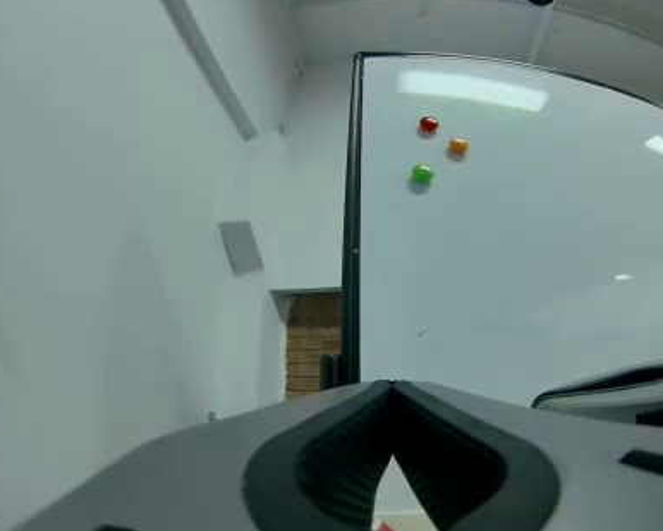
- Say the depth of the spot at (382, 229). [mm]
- The camera is 294 millimetres from the spot at (382, 229).
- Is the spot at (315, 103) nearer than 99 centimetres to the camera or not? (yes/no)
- No
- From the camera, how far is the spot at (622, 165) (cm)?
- I'd estimate 25.3 centimetres.
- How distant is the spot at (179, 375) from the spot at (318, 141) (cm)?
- approx 114.7 centimetres
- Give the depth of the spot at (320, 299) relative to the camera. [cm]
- 106.9 centimetres or so.
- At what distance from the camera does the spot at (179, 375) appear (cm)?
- Roughly 71.9 centimetres.
